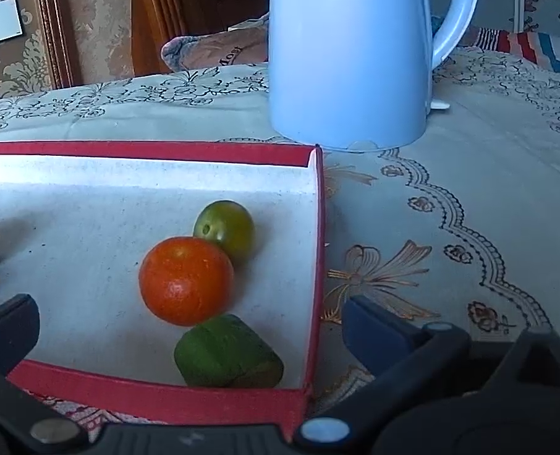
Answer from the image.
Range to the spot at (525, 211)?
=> 289 millimetres.
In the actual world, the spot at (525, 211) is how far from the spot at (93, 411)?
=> 286 millimetres.
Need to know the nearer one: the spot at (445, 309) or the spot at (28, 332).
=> The spot at (28, 332).
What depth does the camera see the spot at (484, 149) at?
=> 372 millimetres.
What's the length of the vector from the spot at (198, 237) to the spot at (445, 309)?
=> 127 millimetres.
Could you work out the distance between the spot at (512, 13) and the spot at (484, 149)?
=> 3322 millimetres.
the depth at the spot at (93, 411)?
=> 167 millimetres.
